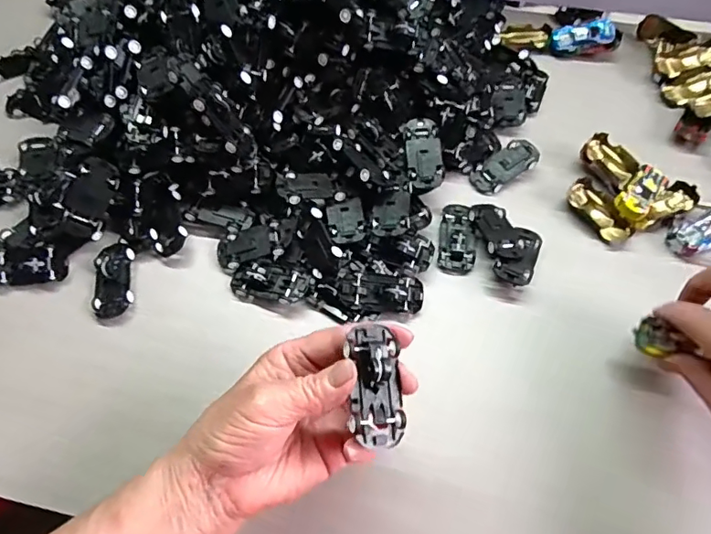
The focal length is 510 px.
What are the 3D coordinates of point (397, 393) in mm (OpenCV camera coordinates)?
(23, 70, 281)

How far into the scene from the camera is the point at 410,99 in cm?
45.6

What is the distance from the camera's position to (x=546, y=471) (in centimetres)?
35.1

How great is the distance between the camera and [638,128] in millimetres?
488

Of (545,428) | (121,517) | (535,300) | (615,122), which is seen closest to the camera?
(121,517)

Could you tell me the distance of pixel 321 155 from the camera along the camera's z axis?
1.438 ft

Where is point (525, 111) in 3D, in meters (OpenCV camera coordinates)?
(0.163, -0.149, 0.490)

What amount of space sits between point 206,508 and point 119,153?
28.9cm

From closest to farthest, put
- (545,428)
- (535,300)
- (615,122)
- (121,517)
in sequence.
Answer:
(121,517)
(545,428)
(535,300)
(615,122)

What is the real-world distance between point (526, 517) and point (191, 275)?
30.3cm

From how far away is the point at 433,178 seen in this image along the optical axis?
0.433 m

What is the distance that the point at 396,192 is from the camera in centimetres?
42.2

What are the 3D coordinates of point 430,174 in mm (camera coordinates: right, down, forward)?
(64, -79, 434)

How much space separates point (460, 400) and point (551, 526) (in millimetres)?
97

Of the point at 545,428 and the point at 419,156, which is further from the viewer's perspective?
the point at 419,156

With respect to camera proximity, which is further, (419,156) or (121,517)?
(419,156)

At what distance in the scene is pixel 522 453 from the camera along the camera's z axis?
0.358 meters

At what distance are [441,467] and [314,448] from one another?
103 mm

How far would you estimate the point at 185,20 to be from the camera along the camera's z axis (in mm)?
406

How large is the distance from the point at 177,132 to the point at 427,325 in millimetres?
253

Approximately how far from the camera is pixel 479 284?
16.36 inches

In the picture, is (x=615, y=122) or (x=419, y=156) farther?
(x=615, y=122)

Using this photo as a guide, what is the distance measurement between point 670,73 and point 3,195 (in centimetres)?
63.9
